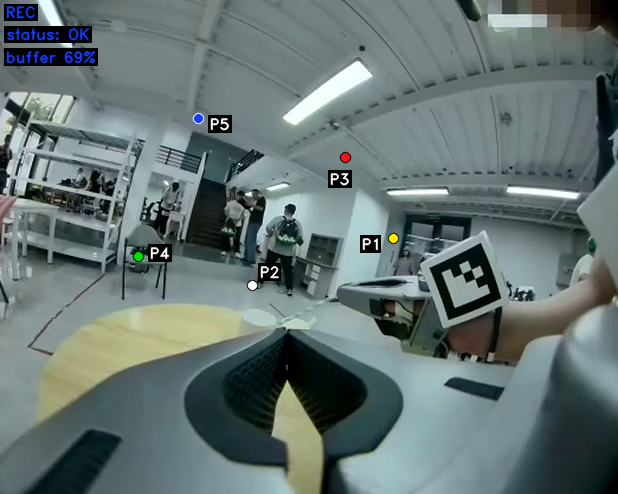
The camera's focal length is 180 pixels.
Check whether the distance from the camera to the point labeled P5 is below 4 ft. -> No
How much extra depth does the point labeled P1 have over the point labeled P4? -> 11.8 ft
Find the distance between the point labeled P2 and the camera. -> 11.1 ft
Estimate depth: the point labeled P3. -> 11.7 ft
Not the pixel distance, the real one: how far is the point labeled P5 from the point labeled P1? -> 18.5 ft
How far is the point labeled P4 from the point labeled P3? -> 13.1 ft
